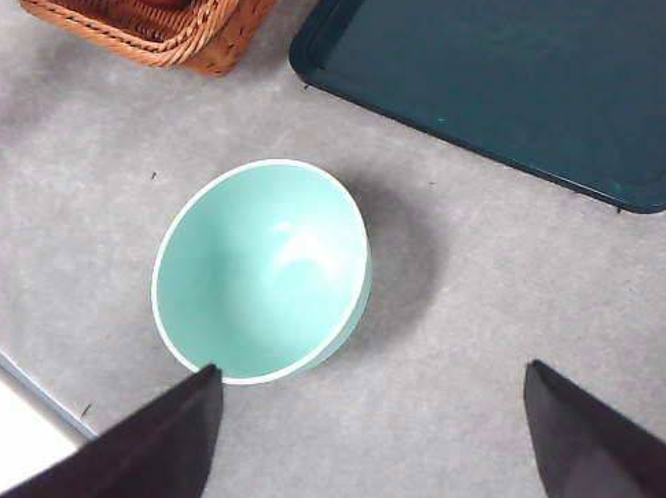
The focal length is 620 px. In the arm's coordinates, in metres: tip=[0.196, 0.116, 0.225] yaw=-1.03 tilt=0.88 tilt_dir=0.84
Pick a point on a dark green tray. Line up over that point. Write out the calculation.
Dark green tray: at (582, 56)
Spot straight below the gripper: (511, 473)
Gap right in the image ~ 0.063 m
Gap up in the image ~ 0.223 m
Image right, in the arm's axes = (cos(yaw), sin(yaw)) = (cos(-1.03), sin(-1.03)) = (0.515, -0.857)
Image up, in the arm's axes = (-sin(yaw), cos(yaw)) = (0.857, 0.515)
Move = gap right * image right + gap up * image up = 0.063 * (0.515, -0.857) + 0.223 * (0.857, 0.515) = (0.224, 0.061) m
New position = tip + move = (0.196, 0.116) + (0.224, 0.061) = (0.420, 0.177) m
Distance to move = sqrt(0.224**2 + 0.061**2) = 0.232 m
Lined up before moving (within 0.02 m)? 0.232 >= 0.02, so no
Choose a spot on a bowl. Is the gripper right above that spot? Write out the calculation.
Bowl: at (261, 283)
Spot straight below the gripper: (511, 473)
Gap right in the image ~ -0.137 m
Gap up in the image ~ 0.108 m
Image right, in the arm's axes = (cos(yaw), sin(yaw)) = (cos(-1.03), sin(-1.03)) = (0.515, -0.857)
Image up, in the arm's axes = (-sin(yaw), cos(yaw)) = (0.857, 0.515)
Move = gap right * image right + gap up * image up = -0.137 * (0.515, -0.857) + 0.108 * (0.857, 0.515) = (0.022, 0.173) m
New position = tip + move = (0.196, 0.116) + (0.022, 0.173) = (0.218, 0.289) m
Distance to move = sqrt(0.022**2 + 0.173**2) = 0.174 m
Lined up (within 0.02 m)? 0.174 >= 0.02, so no
